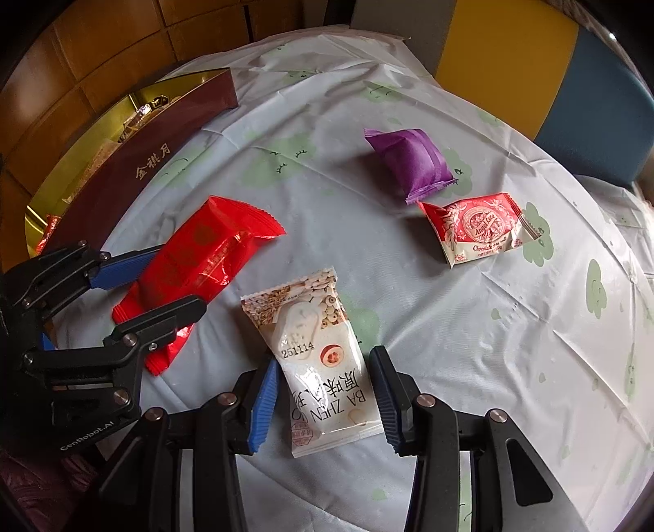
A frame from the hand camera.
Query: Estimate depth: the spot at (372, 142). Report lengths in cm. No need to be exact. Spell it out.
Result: Fifteen centimetres
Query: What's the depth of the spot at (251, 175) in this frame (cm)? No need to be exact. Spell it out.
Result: Seventeen centimetres
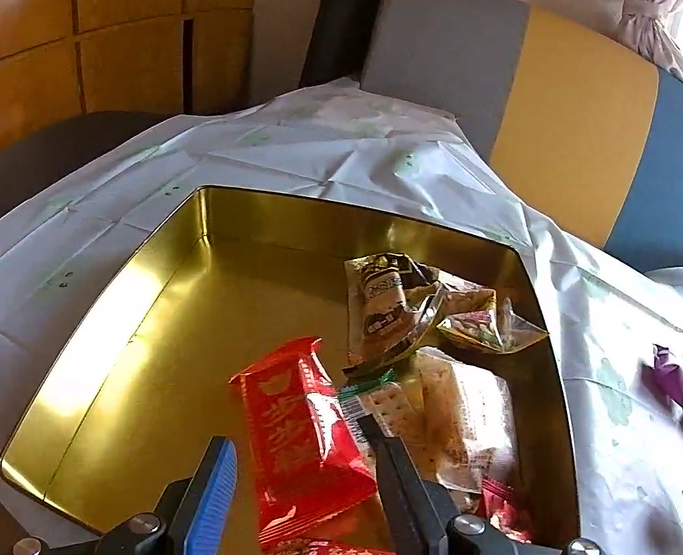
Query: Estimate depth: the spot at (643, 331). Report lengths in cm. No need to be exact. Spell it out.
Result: Thirty-six centimetres
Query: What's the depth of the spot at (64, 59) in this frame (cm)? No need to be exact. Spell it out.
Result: Sixty-two centimetres
